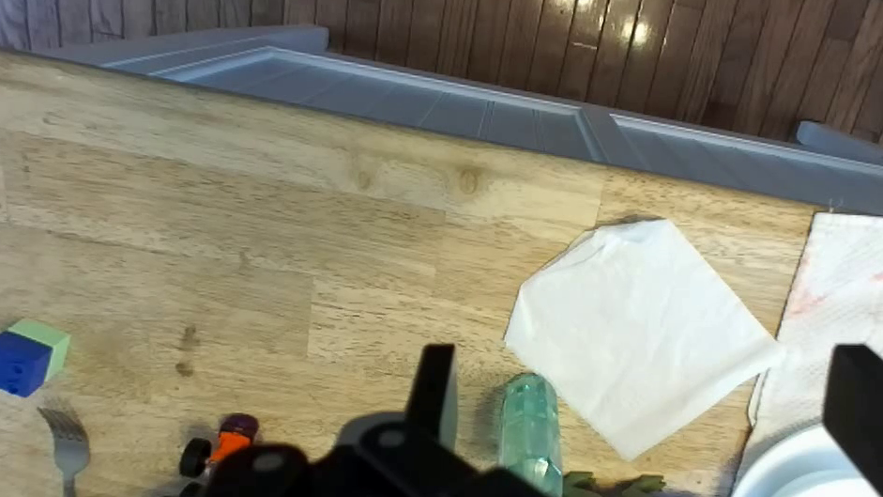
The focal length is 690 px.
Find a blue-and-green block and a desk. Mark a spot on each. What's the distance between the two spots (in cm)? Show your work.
Blue-and-green block: at (25, 359), depth ≈ 45.3 cm
Desk: at (190, 190), depth ≈ 44.5 cm
Gap across the image ≈ 15.7 cm
Depth gap = 45.3 − 44.5 = 0.8 cm
Total distance = √(gap across the image² + depth gap²) = √(15.7² + 0.8²) = 15.7 cm
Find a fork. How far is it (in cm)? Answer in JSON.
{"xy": [70, 457], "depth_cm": 52.5}
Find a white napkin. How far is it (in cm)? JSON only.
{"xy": [632, 338], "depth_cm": 48.9}
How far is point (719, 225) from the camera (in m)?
0.457
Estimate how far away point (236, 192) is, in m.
0.445
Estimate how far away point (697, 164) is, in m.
0.615
